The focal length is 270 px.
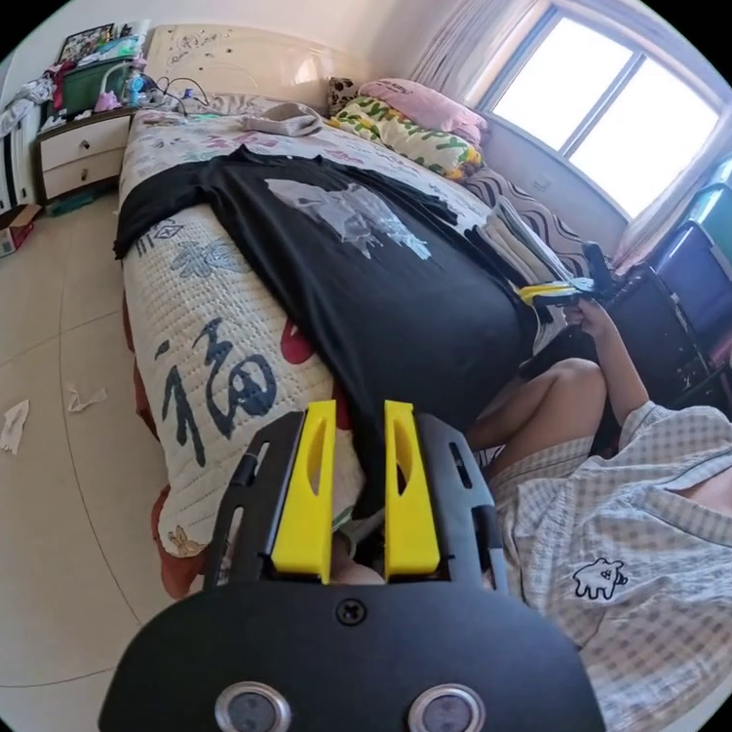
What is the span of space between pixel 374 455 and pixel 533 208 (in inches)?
66.27

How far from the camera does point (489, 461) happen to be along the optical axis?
2.204 feet

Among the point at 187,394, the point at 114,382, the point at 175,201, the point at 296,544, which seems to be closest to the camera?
the point at 296,544

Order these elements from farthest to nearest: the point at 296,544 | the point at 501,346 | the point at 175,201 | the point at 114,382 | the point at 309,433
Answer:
the point at 114,382
the point at 501,346
the point at 175,201
the point at 309,433
the point at 296,544

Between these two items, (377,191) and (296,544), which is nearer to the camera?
(296,544)

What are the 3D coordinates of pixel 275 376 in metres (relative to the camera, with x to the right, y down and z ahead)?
(-0.061, 0.006, 0.177)

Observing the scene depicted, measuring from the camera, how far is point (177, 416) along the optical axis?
166 mm

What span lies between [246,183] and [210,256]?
9.31 inches

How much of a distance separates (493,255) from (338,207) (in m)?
0.393

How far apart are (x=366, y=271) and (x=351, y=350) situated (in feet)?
0.474

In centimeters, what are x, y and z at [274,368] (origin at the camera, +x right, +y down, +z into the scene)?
(-6.2, 0.1, 18.0)

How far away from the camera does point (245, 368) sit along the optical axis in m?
0.176

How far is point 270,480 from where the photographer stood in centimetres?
7.6

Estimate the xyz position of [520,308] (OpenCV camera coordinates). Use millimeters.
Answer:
(308, -121, 495)

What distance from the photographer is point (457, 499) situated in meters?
0.071

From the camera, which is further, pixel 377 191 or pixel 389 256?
pixel 377 191

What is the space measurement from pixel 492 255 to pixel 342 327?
0.548 m

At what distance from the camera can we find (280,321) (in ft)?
0.674

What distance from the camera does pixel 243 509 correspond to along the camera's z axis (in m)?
0.067

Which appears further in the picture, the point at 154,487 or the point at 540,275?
the point at 540,275

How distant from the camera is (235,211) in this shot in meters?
0.282

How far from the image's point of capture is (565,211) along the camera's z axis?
4.134 feet

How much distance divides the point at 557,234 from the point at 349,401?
161.3 cm
